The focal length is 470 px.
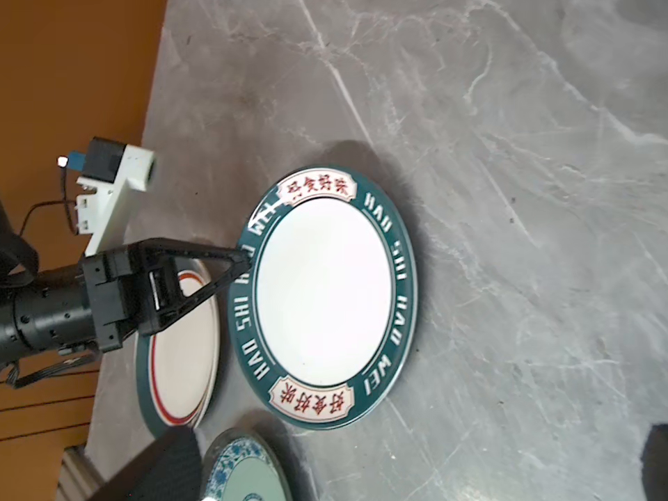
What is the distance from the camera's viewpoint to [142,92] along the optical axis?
757 mm

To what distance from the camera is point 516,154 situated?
0.889 feet

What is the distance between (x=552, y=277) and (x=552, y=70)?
11.6 centimetres

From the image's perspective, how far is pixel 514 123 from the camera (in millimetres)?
273

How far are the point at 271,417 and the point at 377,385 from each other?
139 mm

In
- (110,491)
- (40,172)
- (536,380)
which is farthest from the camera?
(40,172)

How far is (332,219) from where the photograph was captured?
0.386m

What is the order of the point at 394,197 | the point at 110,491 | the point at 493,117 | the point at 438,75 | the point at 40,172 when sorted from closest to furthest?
1. the point at 110,491
2. the point at 493,117
3. the point at 438,75
4. the point at 394,197
5. the point at 40,172

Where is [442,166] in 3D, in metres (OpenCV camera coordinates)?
(0.076, -0.055, 0.314)

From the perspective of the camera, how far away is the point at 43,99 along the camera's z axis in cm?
69.2

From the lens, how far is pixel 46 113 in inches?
27.38

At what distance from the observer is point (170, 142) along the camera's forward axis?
0.651m

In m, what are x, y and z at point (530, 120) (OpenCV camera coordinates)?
(0.121, -0.075, 0.265)

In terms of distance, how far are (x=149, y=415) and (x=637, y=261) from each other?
1.703 feet

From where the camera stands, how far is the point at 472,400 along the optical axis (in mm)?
288

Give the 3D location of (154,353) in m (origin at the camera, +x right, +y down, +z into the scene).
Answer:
(-0.197, 0.103, 0.603)

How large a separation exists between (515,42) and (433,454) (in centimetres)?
25.1

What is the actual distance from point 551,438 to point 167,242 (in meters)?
0.309

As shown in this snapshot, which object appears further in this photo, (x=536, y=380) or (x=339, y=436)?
(x=339, y=436)

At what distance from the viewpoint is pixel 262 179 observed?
48.0 cm

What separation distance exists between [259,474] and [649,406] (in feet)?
1.058

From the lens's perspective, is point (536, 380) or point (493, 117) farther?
point (493, 117)

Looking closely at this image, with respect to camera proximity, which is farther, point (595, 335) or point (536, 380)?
point (536, 380)
